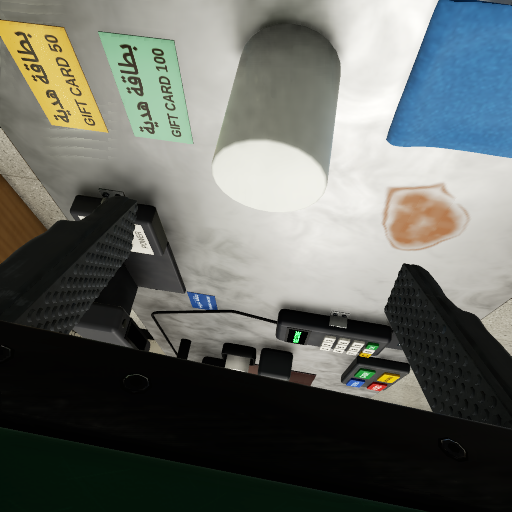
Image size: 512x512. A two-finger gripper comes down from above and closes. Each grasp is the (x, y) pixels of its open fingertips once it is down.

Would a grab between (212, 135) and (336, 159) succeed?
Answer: Yes

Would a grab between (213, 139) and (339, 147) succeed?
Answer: Yes

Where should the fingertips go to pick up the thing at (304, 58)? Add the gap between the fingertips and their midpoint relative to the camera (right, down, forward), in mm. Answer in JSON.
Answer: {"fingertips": [[212, 133], [337, 158]], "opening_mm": 90, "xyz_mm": [14, -78, 316]}

